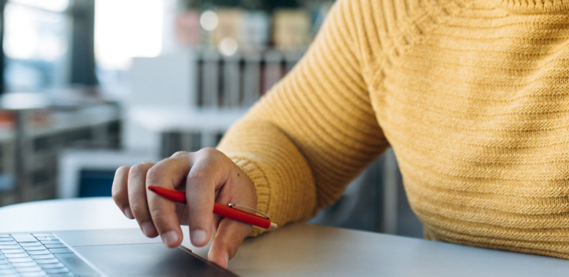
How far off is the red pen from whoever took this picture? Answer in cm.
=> Seen from the camera, the red pen lies at a depth of 69.5 cm.
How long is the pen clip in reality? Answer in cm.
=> Along its longest axis, the pen clip measures 4.6 cm.
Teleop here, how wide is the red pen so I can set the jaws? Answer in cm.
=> The breadth of the red pen is about 1.0 cm.
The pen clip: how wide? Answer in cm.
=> The span of the pen clip from edge to edge is 0.5 cm.
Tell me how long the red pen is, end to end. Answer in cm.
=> The real-world length of the red pen comes to approximately 12.7 cm.
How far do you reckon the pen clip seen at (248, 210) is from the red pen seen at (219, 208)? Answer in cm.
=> The pen clip seen at (248, 210) and the red pen seen at (219, 208) sit about 6.9 cm from each other.
